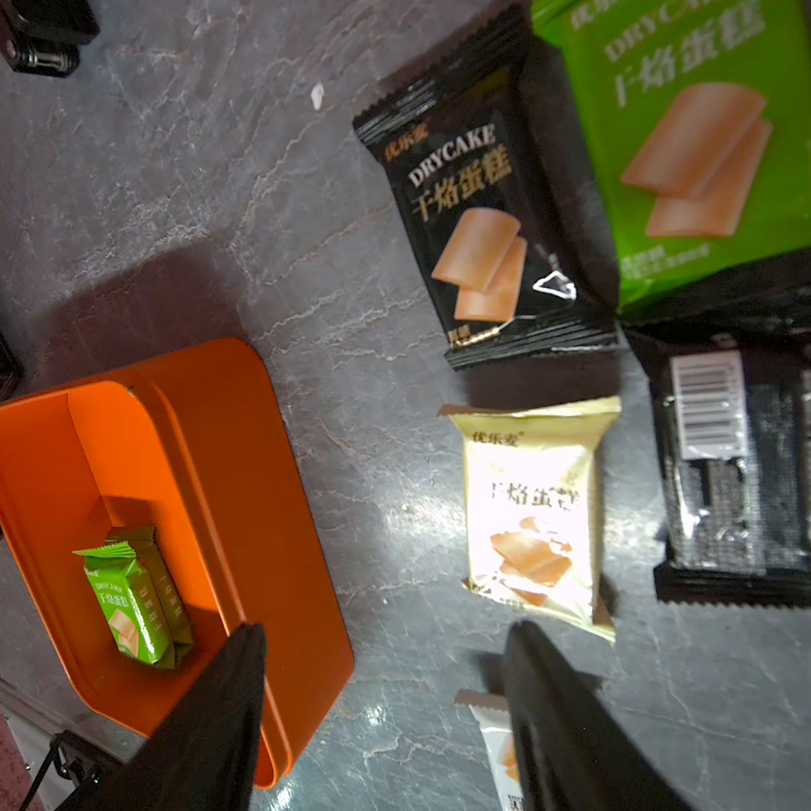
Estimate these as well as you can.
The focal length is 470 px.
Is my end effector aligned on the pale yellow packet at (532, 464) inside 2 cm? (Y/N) N
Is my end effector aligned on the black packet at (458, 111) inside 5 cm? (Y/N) N
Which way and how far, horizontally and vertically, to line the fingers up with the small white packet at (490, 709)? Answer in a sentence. The gripper is lined up with the small white packet at (490, 709) once it moves 4.4 cm right and 10.4 cm down.
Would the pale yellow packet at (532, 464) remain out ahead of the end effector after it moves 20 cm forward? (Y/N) N
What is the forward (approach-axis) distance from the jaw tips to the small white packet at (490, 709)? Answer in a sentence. Counting only the direction the gripper points, the small white packet at (490, 709) is ahead of the jaw tips by 5.2 cm.
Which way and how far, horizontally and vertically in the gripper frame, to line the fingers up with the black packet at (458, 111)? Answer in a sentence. In the tool frame, pointing the fingers straight at the black packet at (458, 111) calls for a shift of 2.1 cm right and 9.5 cm up.
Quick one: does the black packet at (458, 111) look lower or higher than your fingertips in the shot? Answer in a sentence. The black packet at (458, 111) is higher in the shot.
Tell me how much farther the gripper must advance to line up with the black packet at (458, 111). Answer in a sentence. Along where the gripper points, the separation between its tips and the black packet at (458, 111) is 8.6 cm.
